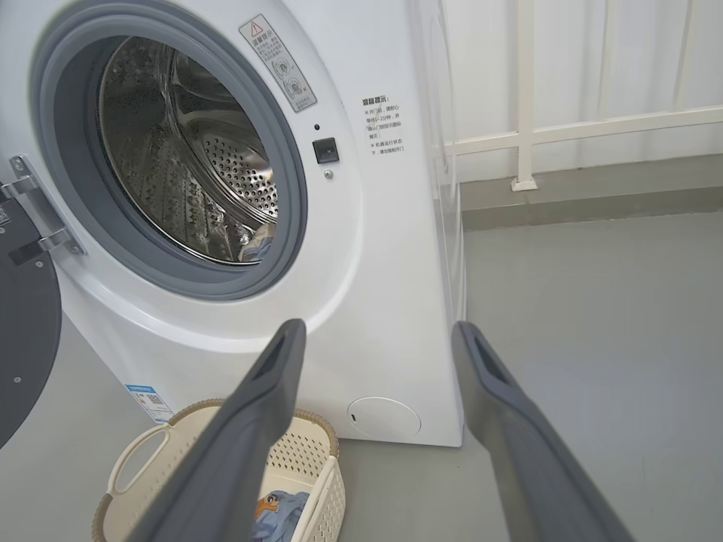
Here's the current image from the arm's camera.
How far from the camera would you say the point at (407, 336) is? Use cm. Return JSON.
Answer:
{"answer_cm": 41.9}
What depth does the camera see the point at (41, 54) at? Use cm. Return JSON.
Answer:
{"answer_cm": 35.2}
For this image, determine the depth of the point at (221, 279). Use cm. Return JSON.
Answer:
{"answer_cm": 47.9}
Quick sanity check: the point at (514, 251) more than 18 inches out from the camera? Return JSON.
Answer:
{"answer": true}
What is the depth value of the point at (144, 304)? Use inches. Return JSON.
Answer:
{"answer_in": 20.7}
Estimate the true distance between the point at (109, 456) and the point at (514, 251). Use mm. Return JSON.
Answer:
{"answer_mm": 985}
